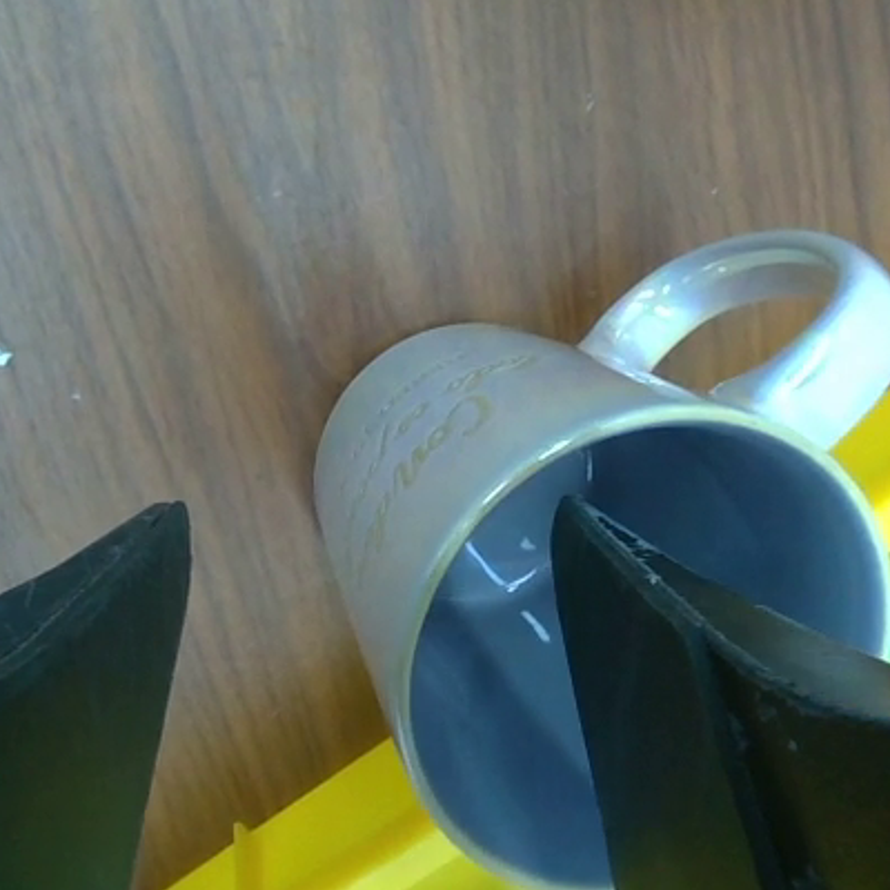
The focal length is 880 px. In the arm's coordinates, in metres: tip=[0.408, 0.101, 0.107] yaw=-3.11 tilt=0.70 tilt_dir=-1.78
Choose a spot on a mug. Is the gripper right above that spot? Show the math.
Mug: pixel (455, 446)
Going straight down, the gripper lands at: (367, 519)
Offset right in the image ≈ 0.015 m
Offset up in the image ≈ 0.013 m
Image right, in the arm's axes = (cos(yaw), sin(yaw)) = (cos(-3.11), sin(-3.11)) = (-1.000, -0.032)
Image up, in the arm's axes = (-sin(yaw), cos(yaw)) = (0.032, -1.000)
Move = offset right * image right + offset up * image up = 0.015 * (-1.000, -0.032) + 0.013 * (0.032, -1.000) = (-0.015, -0.013) m
Target = tip + move = (0.408, 0.101) + (-0.015, -0.013) = (0.393, 0.088) m
Distance to move = sqrt((-0.015)^2 + (-0.013)^2) = 0.01985 m
Lined up (within 0.02 m)? 0.01985 < 0.02, so yes
